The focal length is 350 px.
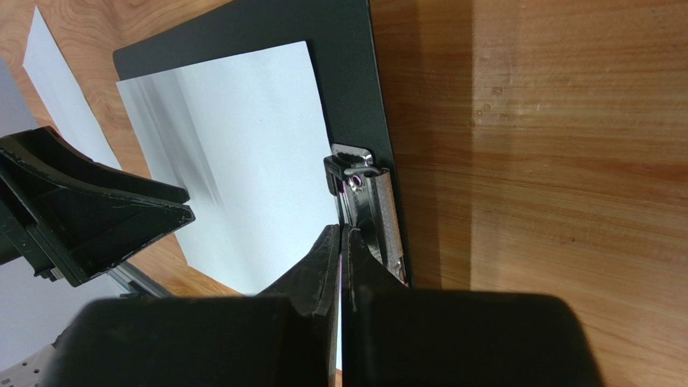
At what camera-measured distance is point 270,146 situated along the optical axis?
211mm

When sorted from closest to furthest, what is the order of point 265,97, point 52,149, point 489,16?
point 489,16 → point 265,97 → point 52,149

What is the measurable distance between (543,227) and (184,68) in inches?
9.33

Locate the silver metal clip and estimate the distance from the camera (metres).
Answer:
[375, 214], 0.146 metres

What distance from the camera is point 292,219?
230mm

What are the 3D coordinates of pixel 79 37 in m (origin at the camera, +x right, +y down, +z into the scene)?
(-0.260, -0.155, 0.343)

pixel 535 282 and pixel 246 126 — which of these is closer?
pixel 535 282

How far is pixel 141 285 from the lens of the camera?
640mm

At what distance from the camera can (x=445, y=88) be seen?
132 millimetres

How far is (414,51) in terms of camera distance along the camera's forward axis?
0.133 m

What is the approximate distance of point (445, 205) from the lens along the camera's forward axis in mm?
153

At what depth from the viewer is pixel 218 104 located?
23.0 cm

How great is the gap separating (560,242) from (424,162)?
59mm

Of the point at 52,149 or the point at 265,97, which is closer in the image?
the point at 265,97

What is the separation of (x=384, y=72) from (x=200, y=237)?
279 millimetres

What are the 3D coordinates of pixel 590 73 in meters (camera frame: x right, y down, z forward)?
(0.075, -0.035, 0.102)

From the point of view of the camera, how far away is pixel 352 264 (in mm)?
97
